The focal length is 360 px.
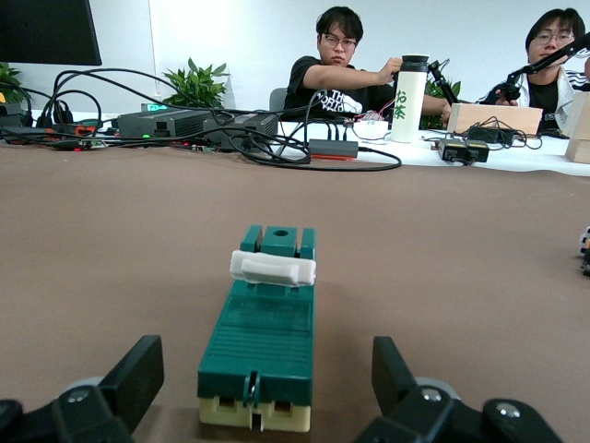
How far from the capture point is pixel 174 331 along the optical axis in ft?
0.644

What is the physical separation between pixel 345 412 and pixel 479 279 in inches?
6.50

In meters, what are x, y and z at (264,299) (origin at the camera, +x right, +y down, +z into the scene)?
(-0.016, 0.036, 0.174)

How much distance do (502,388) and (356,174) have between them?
41.2cm

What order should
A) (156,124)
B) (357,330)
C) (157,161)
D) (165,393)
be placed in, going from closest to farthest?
(165,393) → (357,330) → (157,161) → (156,124)

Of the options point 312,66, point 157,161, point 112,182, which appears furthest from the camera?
point 312,66

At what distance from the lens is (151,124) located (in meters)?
0.708

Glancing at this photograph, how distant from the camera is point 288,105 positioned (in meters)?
1.715

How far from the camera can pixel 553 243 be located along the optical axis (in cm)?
33.2

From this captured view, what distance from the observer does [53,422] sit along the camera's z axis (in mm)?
97

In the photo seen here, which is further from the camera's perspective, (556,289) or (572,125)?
(572,125)

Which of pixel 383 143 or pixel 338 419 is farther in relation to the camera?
pixel 383 143

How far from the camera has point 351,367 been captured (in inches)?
6.96

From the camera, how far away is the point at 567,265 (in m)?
0.290

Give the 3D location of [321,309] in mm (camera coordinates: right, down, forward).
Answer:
(15, 52, 221)

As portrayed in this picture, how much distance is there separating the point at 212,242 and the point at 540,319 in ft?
0.798

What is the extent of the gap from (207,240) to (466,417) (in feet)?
0.804

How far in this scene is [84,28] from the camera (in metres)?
0.733

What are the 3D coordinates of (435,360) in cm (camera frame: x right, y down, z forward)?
(7.1, 6.9, 18.3)

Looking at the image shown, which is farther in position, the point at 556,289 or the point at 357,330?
the point at 556,289

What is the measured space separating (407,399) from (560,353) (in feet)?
0.458

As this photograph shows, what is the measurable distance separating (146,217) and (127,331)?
17.8 cm

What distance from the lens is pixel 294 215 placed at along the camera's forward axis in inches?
14.71
